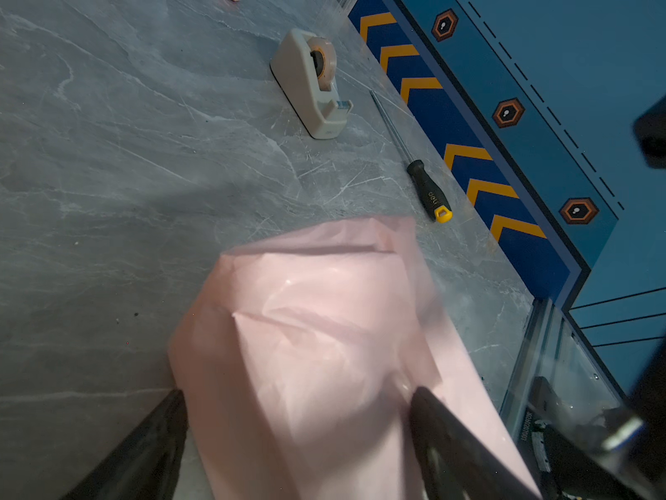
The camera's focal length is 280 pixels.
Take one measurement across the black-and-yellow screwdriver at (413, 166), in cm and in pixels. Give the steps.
Physical span ≈ 24.9 cm
Edge pixels: (370, 91), (446, 222)
Span in the image = √((446 - 370)² + (222 - 91)²) = 151 px
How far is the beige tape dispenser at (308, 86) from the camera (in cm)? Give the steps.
Physical span ≈ 6.4 cm
Edge pixels: (288, 99), (335, 70)
Span in the image = √((335 - 288)² + (99 - 70)²) = 55 px
Depth = focal length × physical span / span in the image = 280 × 6.4 / 55 = 32.6 cm
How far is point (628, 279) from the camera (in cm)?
46.3
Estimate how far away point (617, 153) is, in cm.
43.2
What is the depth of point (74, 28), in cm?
23.5
